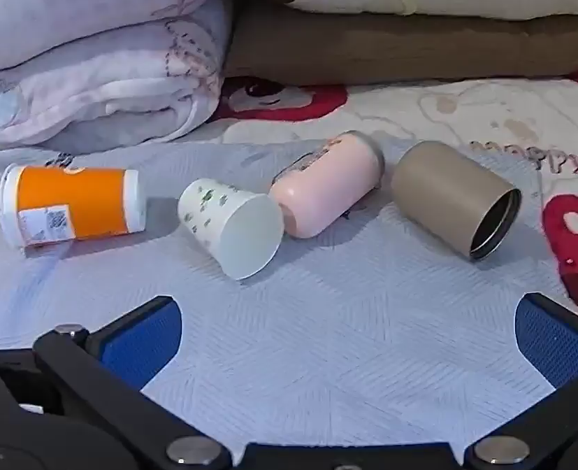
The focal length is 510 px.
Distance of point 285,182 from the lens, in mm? Around 435 mm.
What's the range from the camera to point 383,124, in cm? Around 61.3 cm.
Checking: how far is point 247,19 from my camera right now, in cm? Around 65.1 cm.
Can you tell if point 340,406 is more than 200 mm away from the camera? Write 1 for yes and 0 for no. 1
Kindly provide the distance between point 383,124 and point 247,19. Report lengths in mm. Around 233 mm.
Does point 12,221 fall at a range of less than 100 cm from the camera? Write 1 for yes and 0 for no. 1
